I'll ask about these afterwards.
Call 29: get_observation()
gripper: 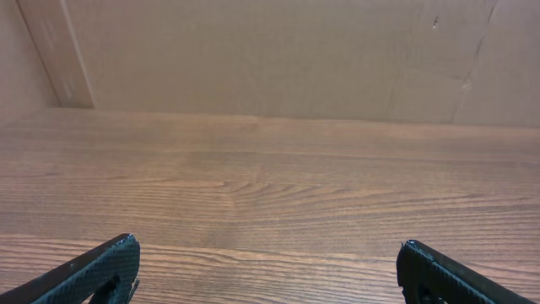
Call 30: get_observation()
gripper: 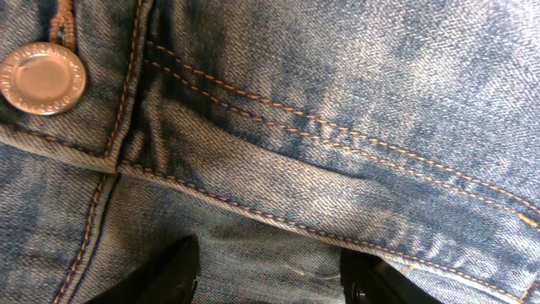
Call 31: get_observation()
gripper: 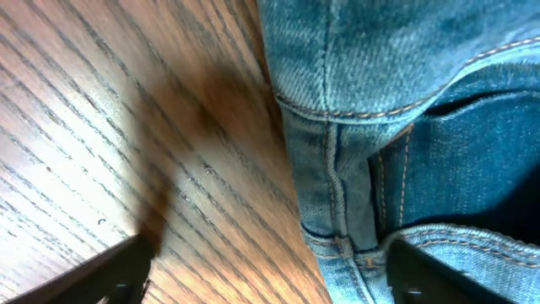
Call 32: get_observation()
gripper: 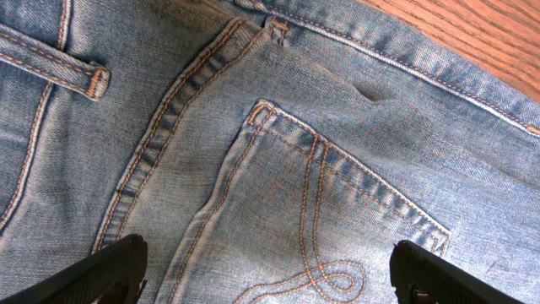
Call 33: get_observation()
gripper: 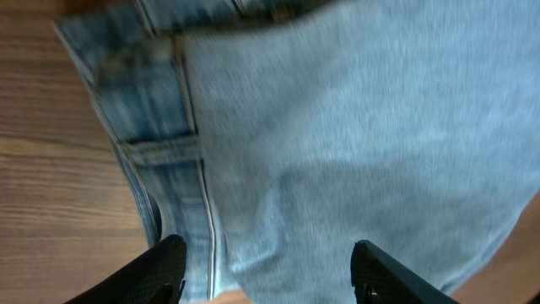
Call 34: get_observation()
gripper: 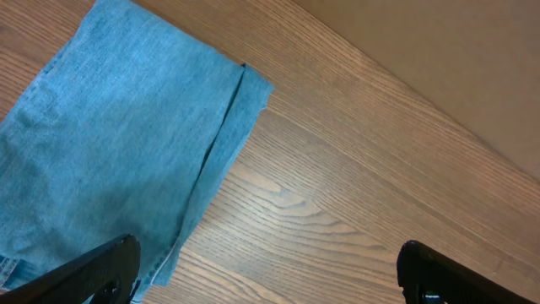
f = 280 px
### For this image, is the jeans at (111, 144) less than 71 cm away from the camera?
Yes

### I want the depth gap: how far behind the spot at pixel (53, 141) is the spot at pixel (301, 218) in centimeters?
10.5

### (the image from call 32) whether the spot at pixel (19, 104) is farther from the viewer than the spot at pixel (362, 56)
No

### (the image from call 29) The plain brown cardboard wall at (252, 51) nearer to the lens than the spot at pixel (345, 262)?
No

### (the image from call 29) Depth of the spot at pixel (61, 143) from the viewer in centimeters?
49.1

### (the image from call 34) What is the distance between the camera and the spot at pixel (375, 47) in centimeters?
41.9

